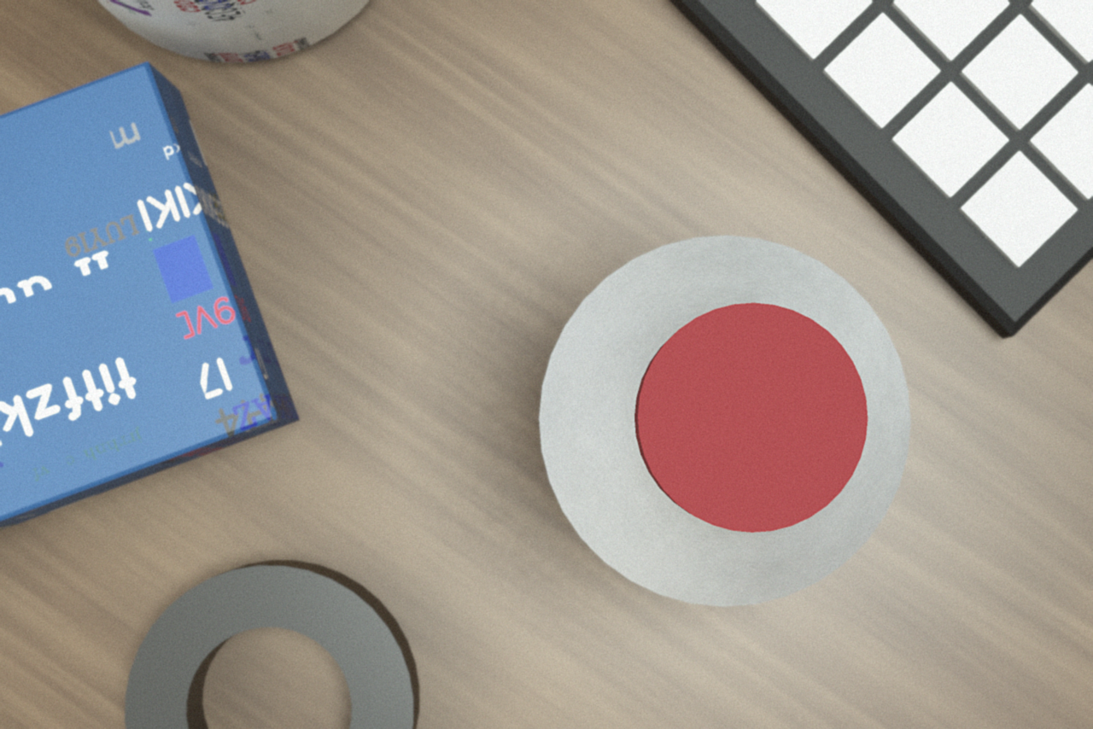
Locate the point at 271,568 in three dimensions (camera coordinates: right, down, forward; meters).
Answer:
(-0.053, 0.040, 0.407)

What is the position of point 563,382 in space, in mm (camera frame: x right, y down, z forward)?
(2, 3, 315)

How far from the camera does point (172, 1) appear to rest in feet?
1.196

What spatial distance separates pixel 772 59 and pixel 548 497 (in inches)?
3.87

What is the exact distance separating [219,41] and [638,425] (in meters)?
0.161

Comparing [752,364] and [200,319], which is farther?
[200,319]

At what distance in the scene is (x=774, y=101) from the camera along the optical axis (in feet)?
1.384

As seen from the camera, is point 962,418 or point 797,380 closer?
point 797,380

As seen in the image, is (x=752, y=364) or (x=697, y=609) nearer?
(x=752, y=364)

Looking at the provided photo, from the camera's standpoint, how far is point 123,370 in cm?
39.2

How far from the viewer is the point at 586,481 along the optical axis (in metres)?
0.311

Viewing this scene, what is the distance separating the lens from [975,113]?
1.349 feet

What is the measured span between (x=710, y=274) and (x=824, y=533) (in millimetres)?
41

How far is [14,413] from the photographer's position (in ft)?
1.287

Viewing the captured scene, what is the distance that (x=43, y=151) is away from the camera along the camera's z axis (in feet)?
1.292

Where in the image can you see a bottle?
(725, 421)

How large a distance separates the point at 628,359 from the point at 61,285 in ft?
0.456

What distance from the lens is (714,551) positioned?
30.2 cm
